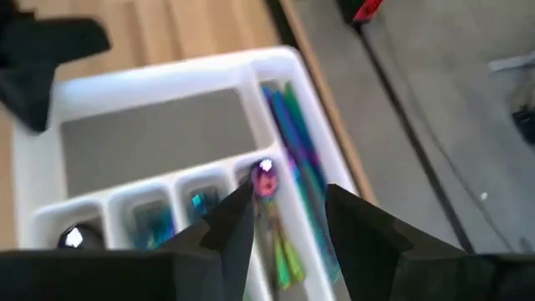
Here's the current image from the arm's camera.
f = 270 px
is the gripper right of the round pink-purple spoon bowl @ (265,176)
Yes.
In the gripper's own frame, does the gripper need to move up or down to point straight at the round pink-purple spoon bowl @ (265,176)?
Down.
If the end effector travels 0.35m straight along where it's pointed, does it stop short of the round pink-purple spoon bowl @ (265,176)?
No.
